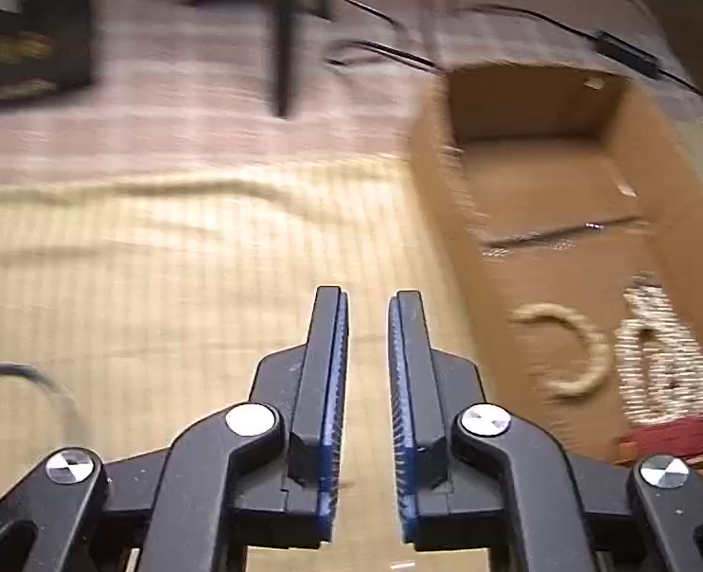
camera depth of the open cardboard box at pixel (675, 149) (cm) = 33.4
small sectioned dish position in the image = not in view
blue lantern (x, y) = not in frame
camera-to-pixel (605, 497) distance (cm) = 7.1
